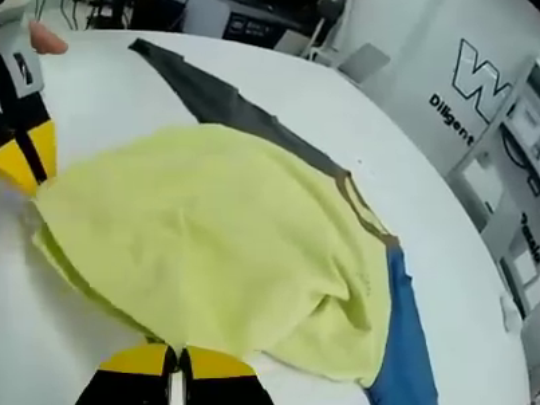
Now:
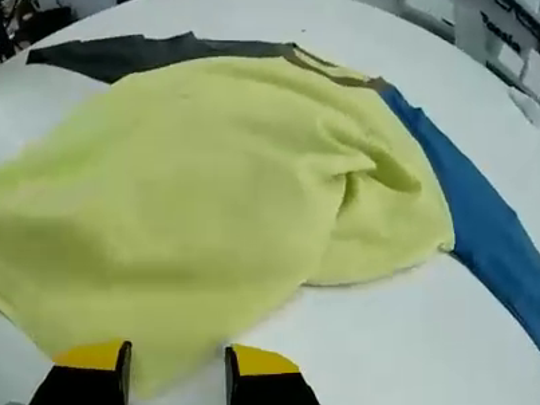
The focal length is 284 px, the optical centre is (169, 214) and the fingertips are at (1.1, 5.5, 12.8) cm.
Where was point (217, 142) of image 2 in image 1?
[250, 222]
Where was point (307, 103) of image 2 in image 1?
[329, 228]
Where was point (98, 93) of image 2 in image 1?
[186, 125]
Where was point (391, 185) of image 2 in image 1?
[350, 319]
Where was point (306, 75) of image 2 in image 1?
[342, 205]
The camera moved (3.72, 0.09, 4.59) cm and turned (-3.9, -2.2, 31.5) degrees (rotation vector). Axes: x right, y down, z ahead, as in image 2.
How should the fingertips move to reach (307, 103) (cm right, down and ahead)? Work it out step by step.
Same point in image 1: (329, 228)
Lens distortion: too large to triangulate
Depth ≈ 21.5 cm
Right of the camera ≈ 12.1 cm
Down from the camera ≈ -9.7 cm
Offset = (right, down, depth) - fingertips = (12.1, -9.7, 21.5) - (1.1, 5.5, 12.8) = (11.0, -15.2, 8.7) cm
Is that point where the fingertips would close? no
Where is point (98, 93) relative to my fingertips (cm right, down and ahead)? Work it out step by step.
Same point in image 1: (186, 125)
Lens distortion: too large to triangulate
Depth ≈ 27.8 cm
Right of the camera ≈ -7.6 cm
Down from the camera ≈ -13.0 cm
Offset = (right, down, depth) - fingertips = (-7.6, -13.0, 27.8) - (1.1, 5.5, 12.8) = (-8.7, -18.5, 15.0) cm
Is that point where the fingertips would close? no
